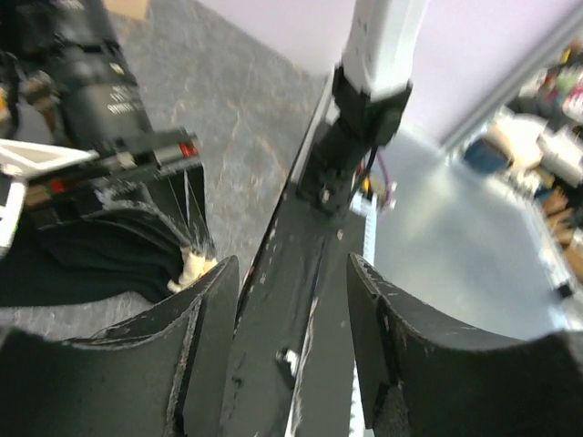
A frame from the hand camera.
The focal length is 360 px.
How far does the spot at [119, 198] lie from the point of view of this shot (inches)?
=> 7.5 in
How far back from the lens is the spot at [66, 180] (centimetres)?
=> 18.2 cm
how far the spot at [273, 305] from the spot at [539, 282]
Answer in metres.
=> 0.516 m
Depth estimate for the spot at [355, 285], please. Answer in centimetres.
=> 12.5 cm
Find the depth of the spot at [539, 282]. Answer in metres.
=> 0.600 m
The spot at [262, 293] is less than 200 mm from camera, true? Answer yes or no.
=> no
